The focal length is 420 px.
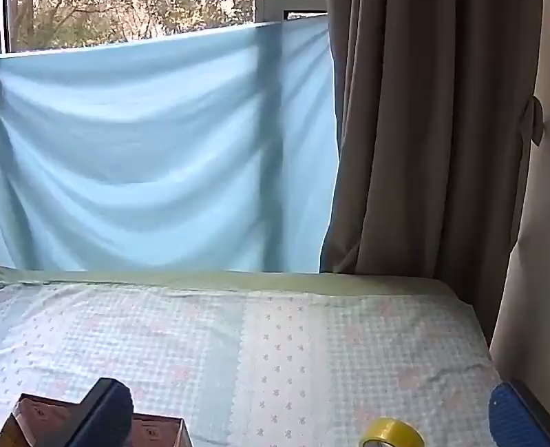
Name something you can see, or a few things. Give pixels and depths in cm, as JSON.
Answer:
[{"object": "bed", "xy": [184, 343], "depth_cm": 84.4}]

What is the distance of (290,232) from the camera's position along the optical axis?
1.257 m

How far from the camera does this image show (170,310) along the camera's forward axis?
936 mm

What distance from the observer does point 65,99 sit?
112.2cm

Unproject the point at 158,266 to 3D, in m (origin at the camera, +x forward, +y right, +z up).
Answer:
(1.331, -0.378, -0.135)

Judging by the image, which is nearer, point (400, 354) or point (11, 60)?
point (400, 354)

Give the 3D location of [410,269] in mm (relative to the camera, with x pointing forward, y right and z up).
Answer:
(1056, 352, -117)

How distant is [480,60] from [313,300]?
0.662 meters

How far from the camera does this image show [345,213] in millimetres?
1011

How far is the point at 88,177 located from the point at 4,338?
0.561 metres

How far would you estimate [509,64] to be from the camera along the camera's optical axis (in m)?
0.778

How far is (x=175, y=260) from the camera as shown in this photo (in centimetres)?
132.0

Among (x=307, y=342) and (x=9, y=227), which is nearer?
(x=307, y=342)

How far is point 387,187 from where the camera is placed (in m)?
0.930

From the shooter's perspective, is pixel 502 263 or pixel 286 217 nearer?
pixel 502 263

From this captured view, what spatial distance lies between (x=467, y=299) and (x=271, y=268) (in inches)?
23.55

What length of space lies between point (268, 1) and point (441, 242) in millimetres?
775

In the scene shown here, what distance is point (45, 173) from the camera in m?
1.224
